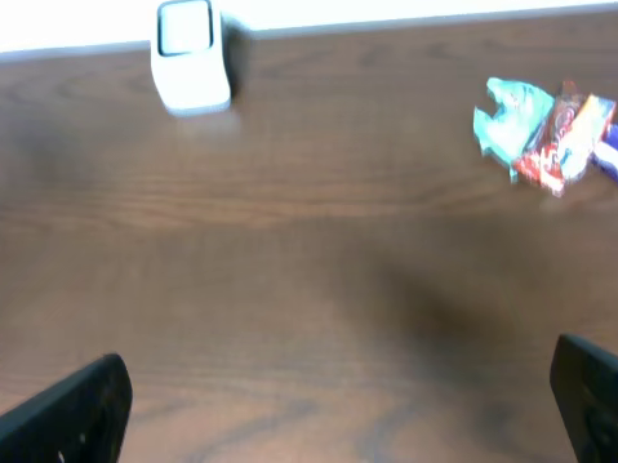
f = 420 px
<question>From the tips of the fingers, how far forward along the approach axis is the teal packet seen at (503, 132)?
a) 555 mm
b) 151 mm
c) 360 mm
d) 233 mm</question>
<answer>c</answer>
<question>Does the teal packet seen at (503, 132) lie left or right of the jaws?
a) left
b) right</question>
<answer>b</answer>
